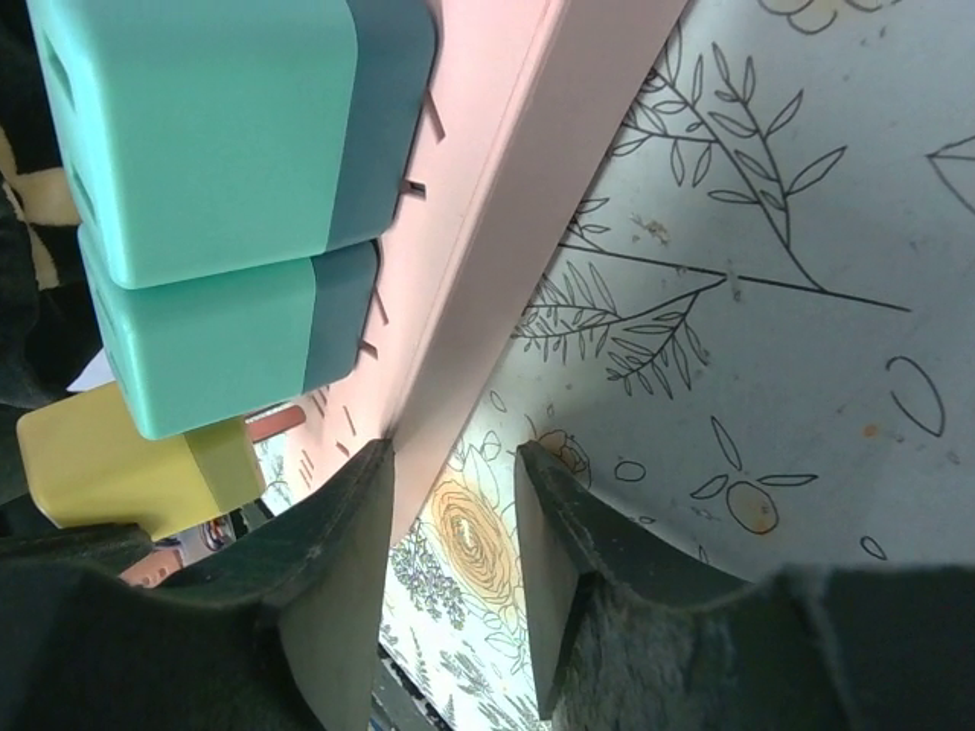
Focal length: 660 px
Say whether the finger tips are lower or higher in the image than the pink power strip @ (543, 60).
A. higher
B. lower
B

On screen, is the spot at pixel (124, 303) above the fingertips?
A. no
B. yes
B

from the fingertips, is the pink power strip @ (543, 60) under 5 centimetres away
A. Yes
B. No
B

